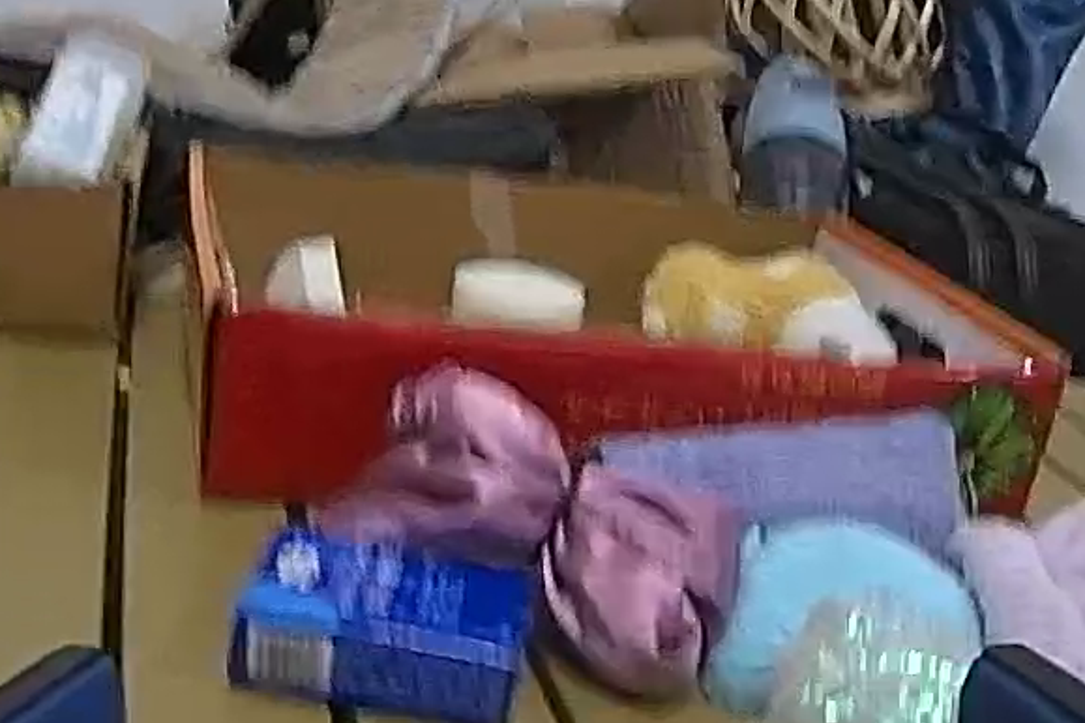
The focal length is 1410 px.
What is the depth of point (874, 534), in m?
0.422
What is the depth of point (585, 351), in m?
0.462
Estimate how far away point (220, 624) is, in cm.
38.0
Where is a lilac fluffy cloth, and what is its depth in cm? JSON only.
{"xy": [1065, 585], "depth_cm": 39.6}
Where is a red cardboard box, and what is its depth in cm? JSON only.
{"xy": [295, 390], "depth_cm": 44.3}
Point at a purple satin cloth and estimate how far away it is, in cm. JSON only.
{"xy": [638, 560], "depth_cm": 37.6}
